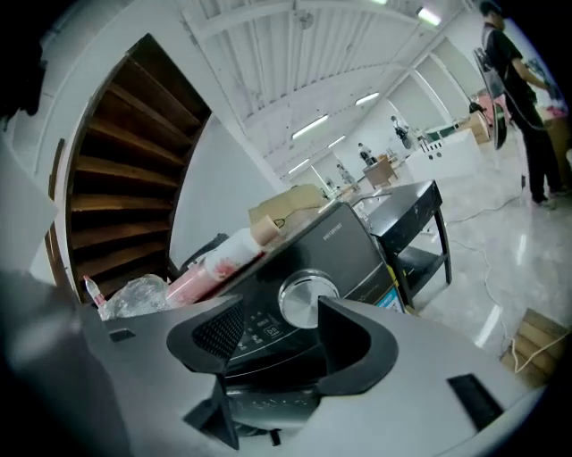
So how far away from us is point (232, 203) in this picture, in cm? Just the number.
152

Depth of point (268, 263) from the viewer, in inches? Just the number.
5

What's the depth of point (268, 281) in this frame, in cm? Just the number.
14

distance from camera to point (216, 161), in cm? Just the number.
143

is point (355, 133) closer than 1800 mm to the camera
No.

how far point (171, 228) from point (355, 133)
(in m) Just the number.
6.36

